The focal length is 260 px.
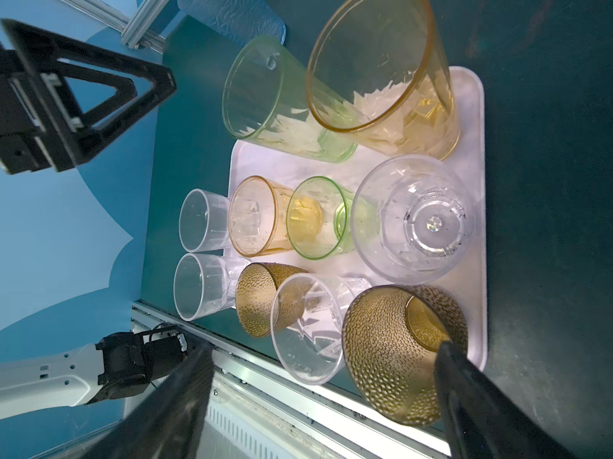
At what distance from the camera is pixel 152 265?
69.8 cm

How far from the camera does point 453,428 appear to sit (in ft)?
0.280

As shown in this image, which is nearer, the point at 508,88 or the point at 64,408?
the point at 508,88

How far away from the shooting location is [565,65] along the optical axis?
0.184m

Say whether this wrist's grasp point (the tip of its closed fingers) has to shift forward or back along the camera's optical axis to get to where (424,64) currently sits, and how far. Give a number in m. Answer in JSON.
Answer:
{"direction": "forward", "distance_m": 0.022}

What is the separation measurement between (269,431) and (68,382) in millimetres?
269

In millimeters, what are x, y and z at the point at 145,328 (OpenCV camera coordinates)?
(-401, 229, 683)

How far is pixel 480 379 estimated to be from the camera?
0.076 metres

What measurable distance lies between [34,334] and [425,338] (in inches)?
32.16

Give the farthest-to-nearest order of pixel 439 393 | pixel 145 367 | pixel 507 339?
pixel 145 367 > pixel 507 339 > pixel 439 393

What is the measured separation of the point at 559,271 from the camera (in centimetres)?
18.6

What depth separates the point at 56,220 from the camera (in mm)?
637

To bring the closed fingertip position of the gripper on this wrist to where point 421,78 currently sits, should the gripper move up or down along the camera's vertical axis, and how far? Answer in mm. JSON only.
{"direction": "up", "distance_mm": 115}

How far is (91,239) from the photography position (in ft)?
2.242

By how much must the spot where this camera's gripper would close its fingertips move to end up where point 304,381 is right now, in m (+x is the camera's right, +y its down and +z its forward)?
(-0.004, 0.073, 0.125)

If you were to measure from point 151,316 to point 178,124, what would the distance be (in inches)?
17.89

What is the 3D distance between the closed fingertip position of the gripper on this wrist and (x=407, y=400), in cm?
12.2

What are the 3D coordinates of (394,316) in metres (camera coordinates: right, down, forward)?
(0.081, 0.074, 0.240)

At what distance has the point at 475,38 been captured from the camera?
22.6 cm

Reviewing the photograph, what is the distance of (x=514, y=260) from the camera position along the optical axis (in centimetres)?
20.4

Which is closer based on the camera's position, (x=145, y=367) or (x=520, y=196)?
(x=520, y=196)

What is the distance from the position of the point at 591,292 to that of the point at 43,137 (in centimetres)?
36.7

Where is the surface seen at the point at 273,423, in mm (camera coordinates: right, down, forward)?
(-43, 246, 373)

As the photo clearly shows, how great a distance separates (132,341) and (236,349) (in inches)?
6.63

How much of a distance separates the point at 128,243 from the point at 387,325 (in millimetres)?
755

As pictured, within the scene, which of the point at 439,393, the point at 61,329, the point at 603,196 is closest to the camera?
the point at 439,393

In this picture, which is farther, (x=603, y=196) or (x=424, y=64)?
(x=603, y=196)
